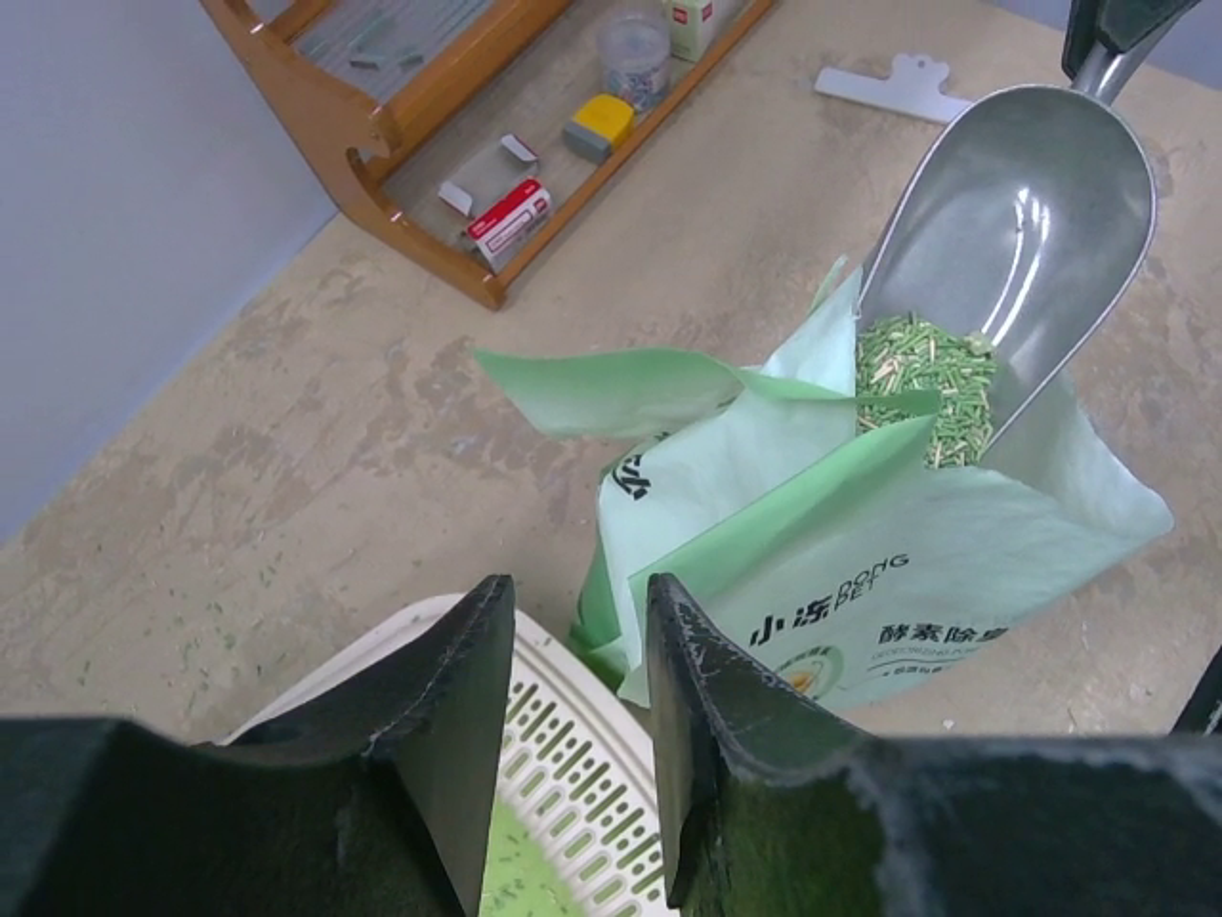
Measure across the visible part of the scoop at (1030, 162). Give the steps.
Actual size ≈ 7.6 cm
Edge pixels: (970, 108), (1140, 259)
Size in pixels = √((1140 − 970)² + (259 − 108)²) = 227 px
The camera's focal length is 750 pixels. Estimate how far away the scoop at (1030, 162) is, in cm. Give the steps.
Depth = focal length × actual size ÷ size in pixels = 750 × 7.6 ÷ 227 = 25.1 cm
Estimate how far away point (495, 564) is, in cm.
50.5
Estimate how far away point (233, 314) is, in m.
0.611
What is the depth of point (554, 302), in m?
0.575
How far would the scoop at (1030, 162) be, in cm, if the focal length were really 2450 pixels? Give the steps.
Depth = focal length × actual size ÷ size in pixels = 2450 × 7.6 ÷ 227 = 82.0 cm
